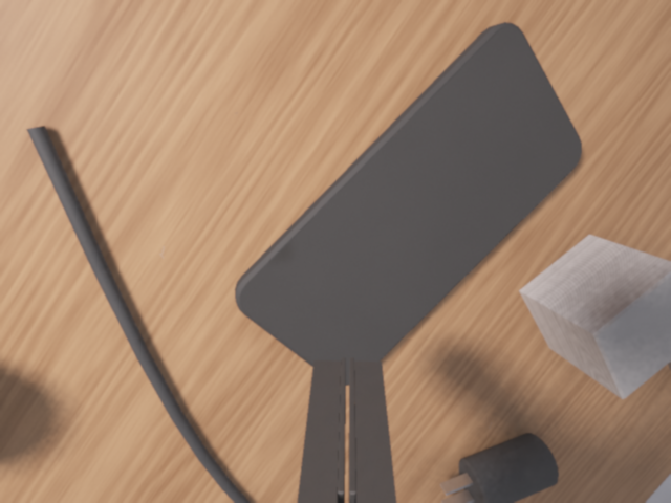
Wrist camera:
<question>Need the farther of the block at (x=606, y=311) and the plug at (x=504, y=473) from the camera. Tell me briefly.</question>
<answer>The plug is the more distant one.</answer>
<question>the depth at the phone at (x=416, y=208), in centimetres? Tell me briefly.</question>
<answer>Depth: 16.6 cm.</answer>
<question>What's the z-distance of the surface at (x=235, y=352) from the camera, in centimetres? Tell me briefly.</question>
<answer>Maybe 17.3 cm.</answer>
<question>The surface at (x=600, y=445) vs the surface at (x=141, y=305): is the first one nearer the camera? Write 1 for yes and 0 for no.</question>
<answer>0</answer>
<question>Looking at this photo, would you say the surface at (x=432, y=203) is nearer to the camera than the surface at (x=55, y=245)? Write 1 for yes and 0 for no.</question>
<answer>0</answer>
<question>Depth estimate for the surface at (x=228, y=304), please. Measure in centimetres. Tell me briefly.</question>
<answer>Looks like 16.5 cm.</answer>
